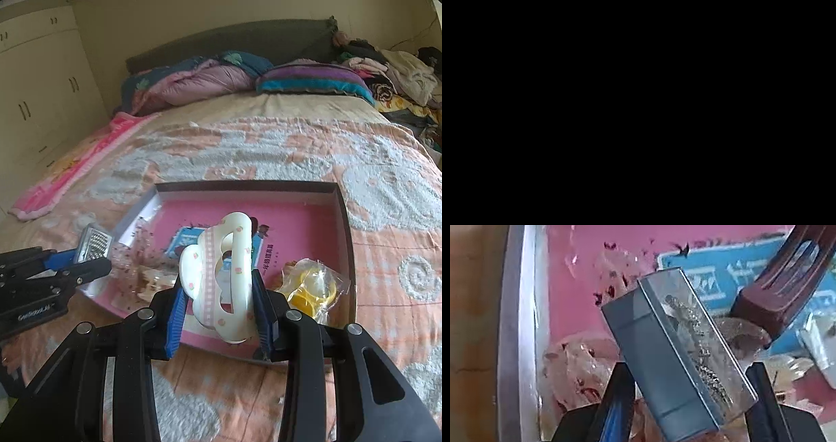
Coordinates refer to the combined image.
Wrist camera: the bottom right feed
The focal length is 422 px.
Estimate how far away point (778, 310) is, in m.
0.21
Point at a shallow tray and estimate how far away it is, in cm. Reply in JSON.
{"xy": [514, 278], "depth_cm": 20.5}
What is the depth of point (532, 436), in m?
0.17
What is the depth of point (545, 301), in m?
0.23
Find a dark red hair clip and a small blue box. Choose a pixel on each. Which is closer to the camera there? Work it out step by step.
Dark red hair clip: at (797, 271), depth ~ 24.0 cm
Small blue box: at (668, 367), depth ~ 10.1 cm
Depths: 10.1 < 24.0
Closer: small blue box
